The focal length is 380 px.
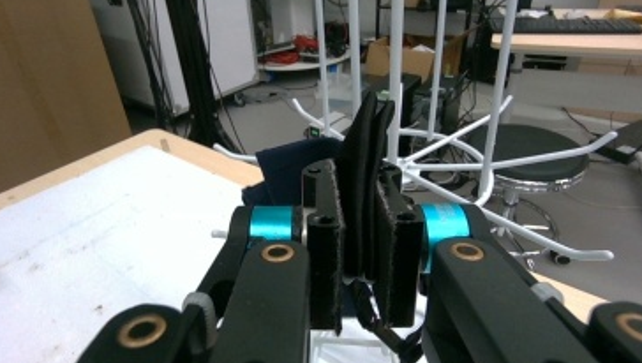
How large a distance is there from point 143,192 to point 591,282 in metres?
1.320

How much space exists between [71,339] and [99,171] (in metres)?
0.344

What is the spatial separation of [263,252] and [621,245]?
65.13 inches

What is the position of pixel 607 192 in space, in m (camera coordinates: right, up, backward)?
(1.170, -0.047, -1.594)

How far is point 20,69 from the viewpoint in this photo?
1583mm

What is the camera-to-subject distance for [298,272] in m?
0.064

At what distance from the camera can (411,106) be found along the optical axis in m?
1.761

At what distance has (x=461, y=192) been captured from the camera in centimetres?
163.0

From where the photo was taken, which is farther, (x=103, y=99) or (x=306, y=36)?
(x=306, y=36)

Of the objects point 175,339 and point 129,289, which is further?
point 129,289

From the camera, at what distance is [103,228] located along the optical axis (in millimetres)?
506

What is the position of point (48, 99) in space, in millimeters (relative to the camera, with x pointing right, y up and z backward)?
(-1248, 375, -1699)

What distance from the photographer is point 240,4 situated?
94.89 inches

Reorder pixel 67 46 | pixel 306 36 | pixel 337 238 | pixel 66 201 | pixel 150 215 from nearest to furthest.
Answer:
pixel 337 238 → pixel 150 215 → pixel 66 201 → pixel 67 46 → pixel 306 36

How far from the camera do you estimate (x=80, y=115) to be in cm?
182.6

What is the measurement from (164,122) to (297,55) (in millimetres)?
1752

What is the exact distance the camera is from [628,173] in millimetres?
1696

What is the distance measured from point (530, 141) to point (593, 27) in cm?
47.8

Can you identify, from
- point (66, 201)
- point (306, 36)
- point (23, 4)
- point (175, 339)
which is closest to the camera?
point (175, 339)

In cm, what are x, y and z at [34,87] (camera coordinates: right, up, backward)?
(-127.1, 41.8, -164.2)

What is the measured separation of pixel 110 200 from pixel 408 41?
2559 millimetres

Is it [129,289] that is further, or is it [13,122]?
[13,122]

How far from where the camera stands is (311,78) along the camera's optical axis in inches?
118.36
